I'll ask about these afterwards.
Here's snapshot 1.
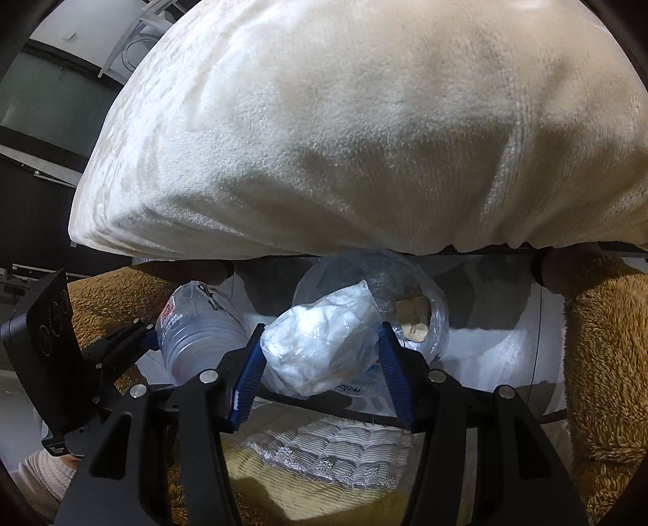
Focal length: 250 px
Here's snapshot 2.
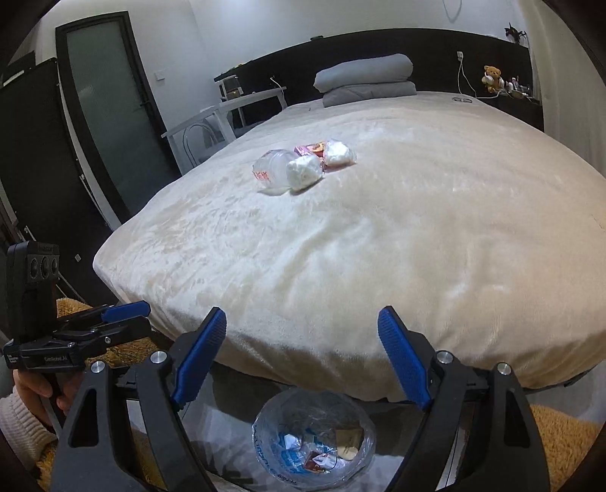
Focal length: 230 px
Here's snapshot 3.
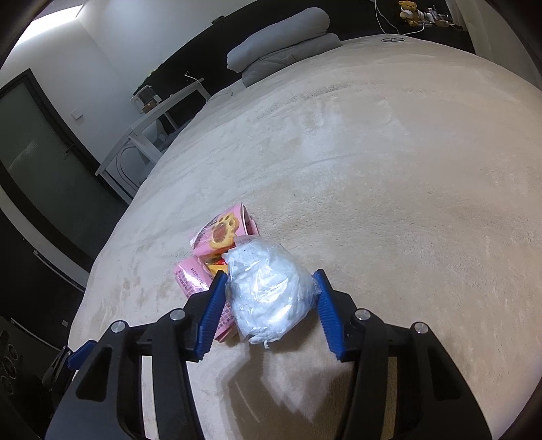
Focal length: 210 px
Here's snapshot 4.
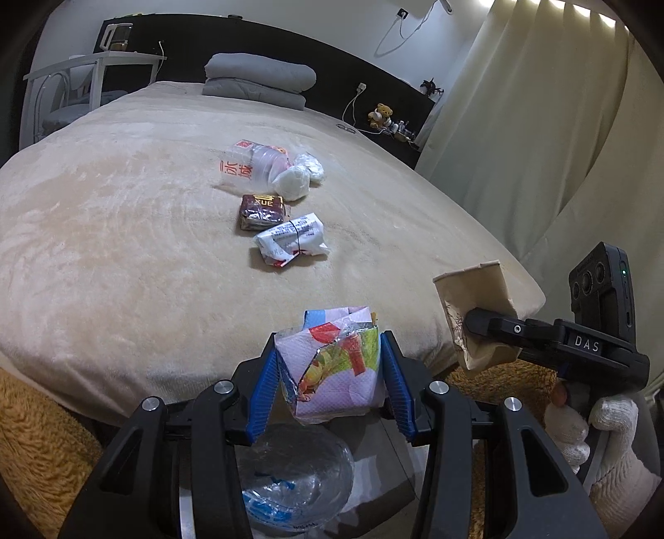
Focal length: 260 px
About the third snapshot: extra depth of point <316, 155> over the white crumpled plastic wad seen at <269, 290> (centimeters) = 11.7
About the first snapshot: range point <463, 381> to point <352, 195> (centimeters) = 47.5
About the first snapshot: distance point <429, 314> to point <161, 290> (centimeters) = 49.4
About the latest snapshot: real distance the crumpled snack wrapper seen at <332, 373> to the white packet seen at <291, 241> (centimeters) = 17.7
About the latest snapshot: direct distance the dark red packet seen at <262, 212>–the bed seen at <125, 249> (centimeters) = 15.5
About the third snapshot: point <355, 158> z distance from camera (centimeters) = 19.0
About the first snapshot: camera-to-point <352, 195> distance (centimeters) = 10.6
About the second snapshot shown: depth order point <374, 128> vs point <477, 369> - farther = point <374, 128>
